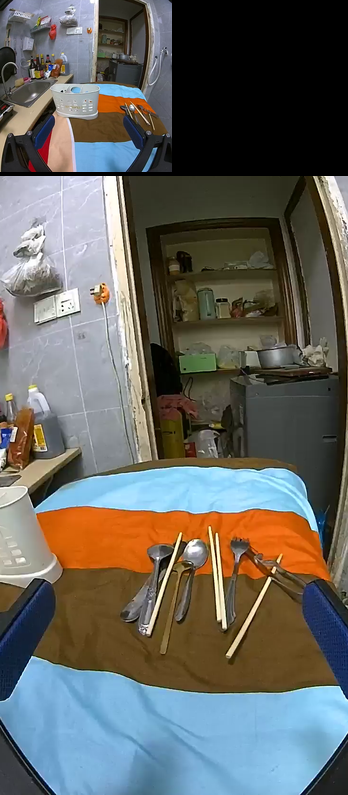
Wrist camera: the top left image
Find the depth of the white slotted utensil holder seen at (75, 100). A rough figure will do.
28 centimeters

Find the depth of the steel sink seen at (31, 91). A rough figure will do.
72 centimeters

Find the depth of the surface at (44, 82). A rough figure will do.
72 centimeters

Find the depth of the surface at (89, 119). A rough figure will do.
31 centimeters

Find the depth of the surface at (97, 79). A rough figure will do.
182 centimeters

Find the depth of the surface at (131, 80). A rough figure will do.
127 centimeters

